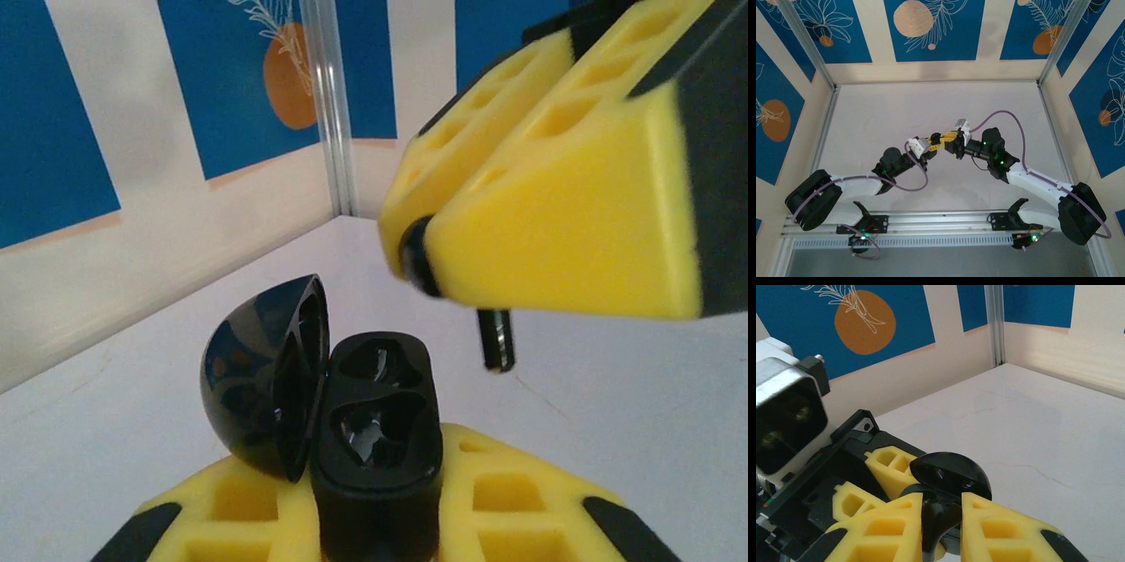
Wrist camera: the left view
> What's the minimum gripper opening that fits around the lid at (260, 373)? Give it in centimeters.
Around 2.2cm.
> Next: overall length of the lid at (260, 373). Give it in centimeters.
Around 3.3cm.
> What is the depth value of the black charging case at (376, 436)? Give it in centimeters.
Around 8.1cm.
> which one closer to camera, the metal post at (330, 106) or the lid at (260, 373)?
The lid.
